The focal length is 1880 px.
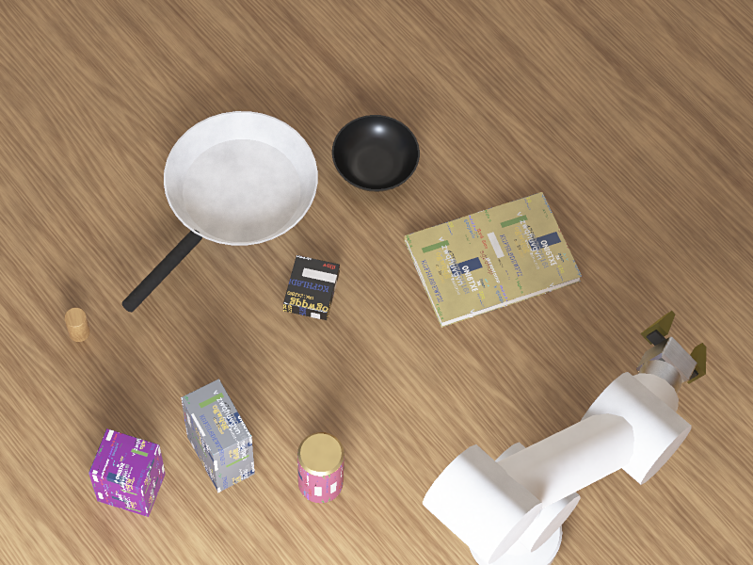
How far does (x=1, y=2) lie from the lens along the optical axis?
3.110 m

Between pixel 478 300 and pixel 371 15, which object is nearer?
pixel 478 300

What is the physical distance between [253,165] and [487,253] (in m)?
0.400

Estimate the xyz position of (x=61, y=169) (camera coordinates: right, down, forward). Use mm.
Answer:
(-498, -180, 2974)

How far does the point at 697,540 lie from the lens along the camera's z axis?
107.56 inches

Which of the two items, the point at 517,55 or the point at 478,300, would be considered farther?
the point at 517,55

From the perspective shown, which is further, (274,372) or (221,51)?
(221,51)

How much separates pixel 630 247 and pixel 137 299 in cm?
77.1

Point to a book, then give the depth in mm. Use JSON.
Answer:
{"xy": [492, 259], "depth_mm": 2905}

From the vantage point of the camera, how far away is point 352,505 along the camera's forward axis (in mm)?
2740

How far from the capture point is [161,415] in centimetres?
279.3

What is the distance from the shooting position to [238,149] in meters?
2.994

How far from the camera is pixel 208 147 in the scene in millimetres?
2993

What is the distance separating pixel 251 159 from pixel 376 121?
207mm

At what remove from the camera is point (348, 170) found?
117.19 inches

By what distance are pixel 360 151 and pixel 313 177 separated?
10.8 cm

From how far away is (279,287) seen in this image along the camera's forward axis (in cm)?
289.2

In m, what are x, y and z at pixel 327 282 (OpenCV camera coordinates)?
(-0.075, 0.001, 2.866)
